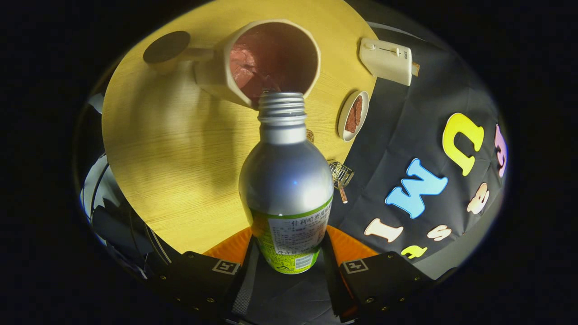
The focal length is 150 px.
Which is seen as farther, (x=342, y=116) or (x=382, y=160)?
(x=382, y=160)

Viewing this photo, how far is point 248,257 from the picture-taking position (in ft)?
0.27

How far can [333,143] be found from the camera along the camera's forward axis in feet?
1.61

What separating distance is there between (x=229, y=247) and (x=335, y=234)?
9.1cm

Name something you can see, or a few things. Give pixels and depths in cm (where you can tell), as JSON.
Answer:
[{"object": "coaster", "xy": [167, 46]}, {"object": "cup", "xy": [266, 61], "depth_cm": 14.9}, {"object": "wooden table", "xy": [180, 158], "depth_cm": 16.3}, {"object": "small round dish", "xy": [353, 115], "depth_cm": 44.3}, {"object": "small metal wire utensil", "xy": [341, 177]}, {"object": "bottle", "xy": [286, 185], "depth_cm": 7.4}]

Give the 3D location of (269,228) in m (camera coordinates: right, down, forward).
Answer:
(-0.014, 0.043, 0.086)

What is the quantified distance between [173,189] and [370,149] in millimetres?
818

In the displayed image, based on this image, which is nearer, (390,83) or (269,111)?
(269,111)

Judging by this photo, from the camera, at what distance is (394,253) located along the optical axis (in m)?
0.07

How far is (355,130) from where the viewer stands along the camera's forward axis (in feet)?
1.68

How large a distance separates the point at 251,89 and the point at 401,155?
758mm

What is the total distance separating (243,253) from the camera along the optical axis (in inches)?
3.45

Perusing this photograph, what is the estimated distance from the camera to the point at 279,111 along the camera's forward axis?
7.3 cm

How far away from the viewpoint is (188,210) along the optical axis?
0.21 m

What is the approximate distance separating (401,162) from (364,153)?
218 millimetres

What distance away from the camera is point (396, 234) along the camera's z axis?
2.251 feet

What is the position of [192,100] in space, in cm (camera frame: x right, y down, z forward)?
(-12.4, -9.7, 13.3)

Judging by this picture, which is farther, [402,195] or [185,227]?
[402,195]
